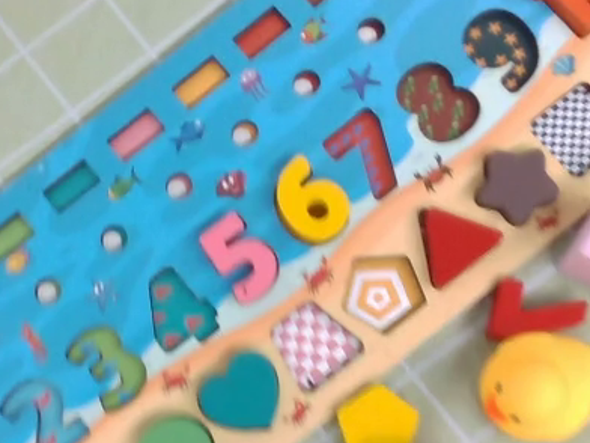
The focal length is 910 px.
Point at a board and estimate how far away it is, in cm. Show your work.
Pixel: (77, 270)
Edges: (176, 50), (412, 351)
Span in pixels = sqrt((412 - 176)^2 + (351 - 50)^2) = 382 px
Real span ≈ 18.9 cm
Depth = focal length * real span / span in pixels = 910 * 18.9 / 382 = 45.0 cm
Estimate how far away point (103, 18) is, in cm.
46.8
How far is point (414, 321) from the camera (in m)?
0.425
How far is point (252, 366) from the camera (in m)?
0.420
